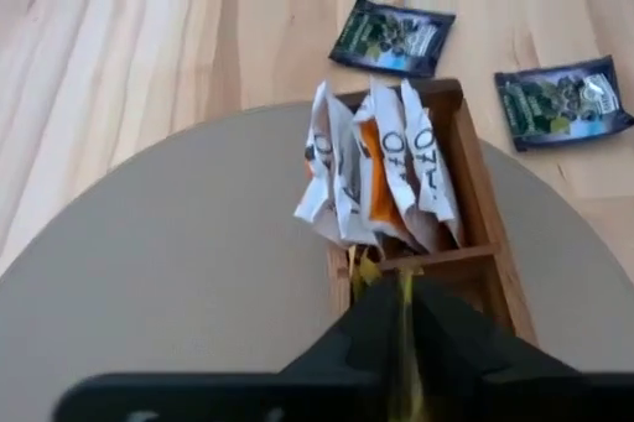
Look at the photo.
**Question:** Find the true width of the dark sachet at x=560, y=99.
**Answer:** 70 mm

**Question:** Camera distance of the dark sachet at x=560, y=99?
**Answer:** 252 mm

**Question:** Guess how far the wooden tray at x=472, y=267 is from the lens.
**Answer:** 176 mm

